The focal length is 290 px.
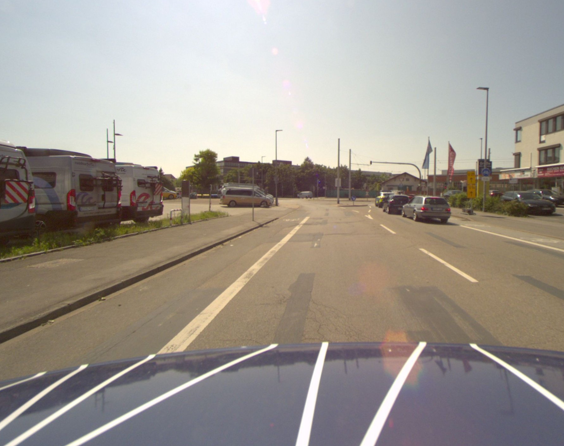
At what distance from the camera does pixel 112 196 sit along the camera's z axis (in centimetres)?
1085

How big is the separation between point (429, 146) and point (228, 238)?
1170 inches

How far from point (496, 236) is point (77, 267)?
43.2ft

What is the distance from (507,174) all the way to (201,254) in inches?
1615

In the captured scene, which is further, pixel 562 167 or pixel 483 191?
pixel 562 167

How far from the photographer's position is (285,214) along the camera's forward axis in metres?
24.4

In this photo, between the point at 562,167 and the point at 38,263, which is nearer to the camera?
the point at 38,263

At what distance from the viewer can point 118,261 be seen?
305 inches

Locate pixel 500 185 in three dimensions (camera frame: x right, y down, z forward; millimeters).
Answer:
(46436, -7805, 54197)

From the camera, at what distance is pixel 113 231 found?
1116 centimetres

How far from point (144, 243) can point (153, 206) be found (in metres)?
3.95

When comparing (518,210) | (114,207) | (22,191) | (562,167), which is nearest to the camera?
(22,191)

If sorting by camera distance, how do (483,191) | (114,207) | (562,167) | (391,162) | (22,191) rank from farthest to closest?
1. (391,162)
2. (562,167)
3. (483,191)
4. (114,207)
5. (22,191)

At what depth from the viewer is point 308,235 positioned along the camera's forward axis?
38.5 feet

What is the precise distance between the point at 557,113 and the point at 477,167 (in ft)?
55.0

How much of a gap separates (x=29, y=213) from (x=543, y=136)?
44.6 metres

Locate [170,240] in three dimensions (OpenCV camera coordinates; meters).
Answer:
(-3.63, 0.54, 10.60)

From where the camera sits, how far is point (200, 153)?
81521 millimetres

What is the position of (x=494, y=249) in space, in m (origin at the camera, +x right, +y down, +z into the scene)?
(6.43, 0.81, 7.87)

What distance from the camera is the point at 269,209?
29.1 m

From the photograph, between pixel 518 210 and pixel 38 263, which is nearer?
pixel 38 263

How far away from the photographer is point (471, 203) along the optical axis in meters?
21.5

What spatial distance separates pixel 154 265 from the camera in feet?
23.9
